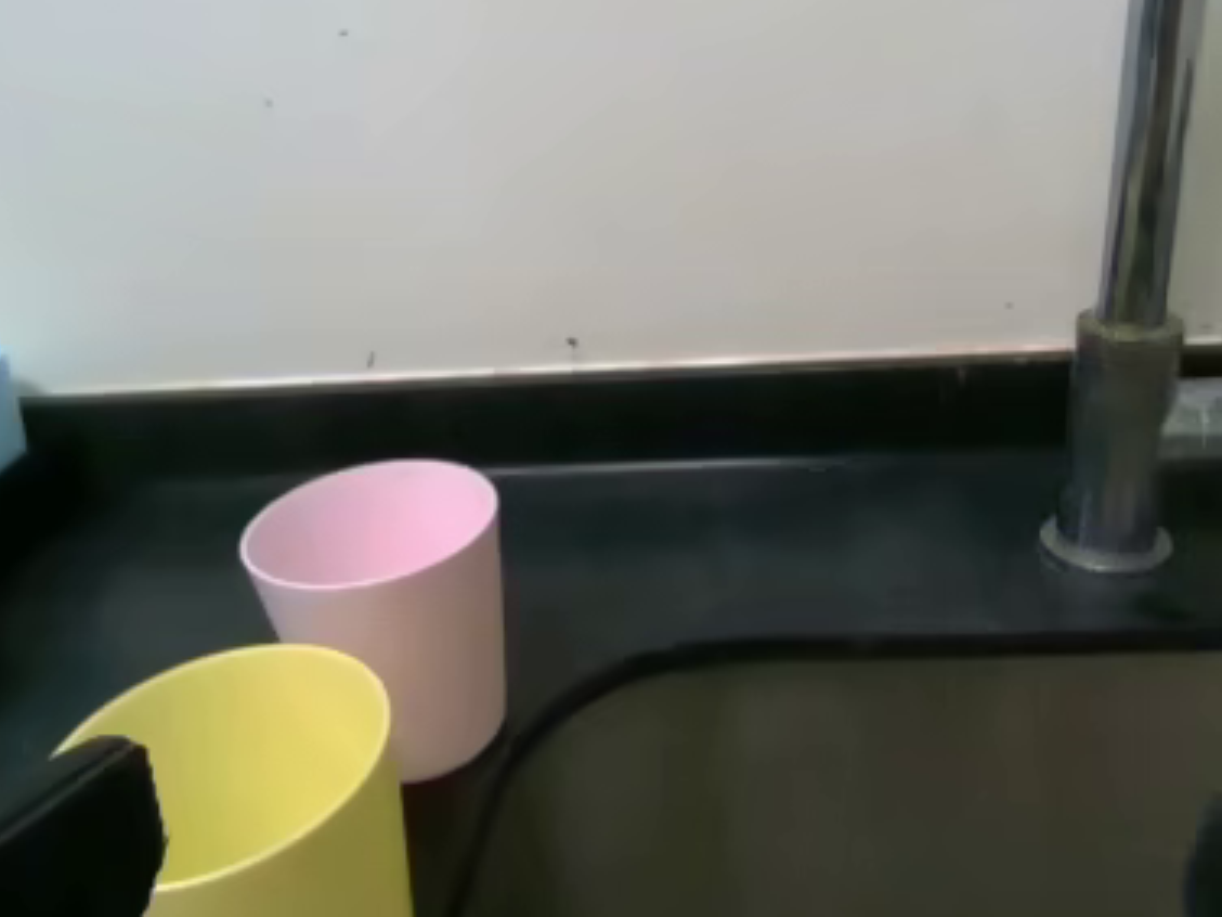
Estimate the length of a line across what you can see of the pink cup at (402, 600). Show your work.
Actual size ~ 10.1 cm
Edges: (343, 469), (473, 757)
Apparent size = sqrt((473 - 343)**2 + (757 - 469)**2) = 316 px
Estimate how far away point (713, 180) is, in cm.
47.5
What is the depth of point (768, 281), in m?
0.494
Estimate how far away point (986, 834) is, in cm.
31.8
